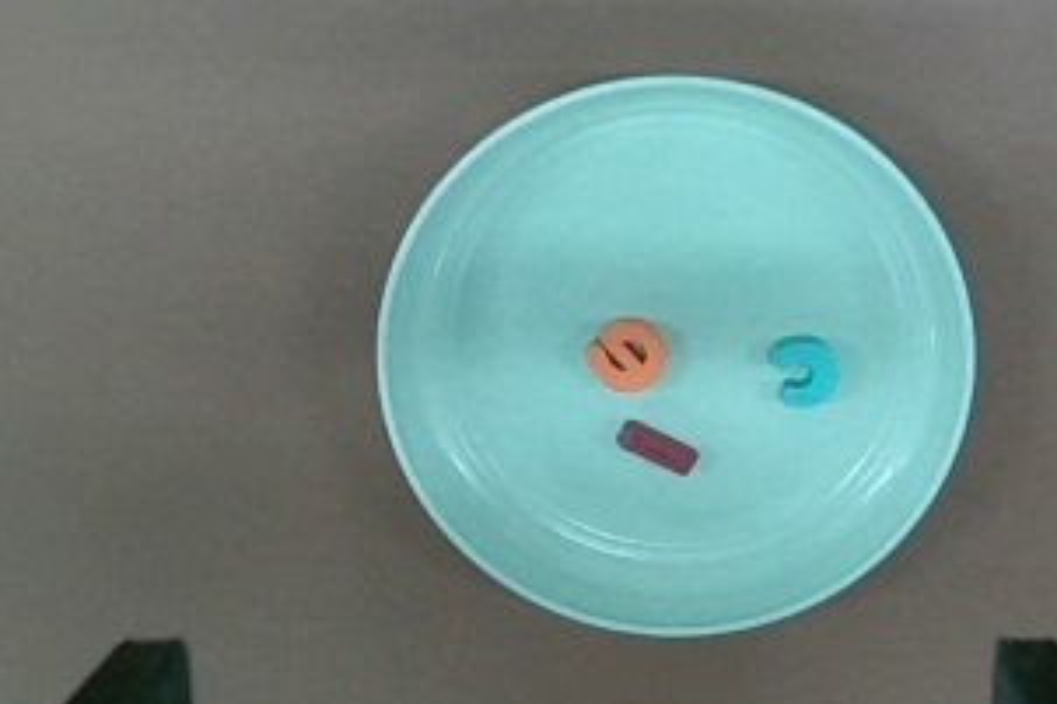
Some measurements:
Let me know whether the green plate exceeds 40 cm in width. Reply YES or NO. NO.
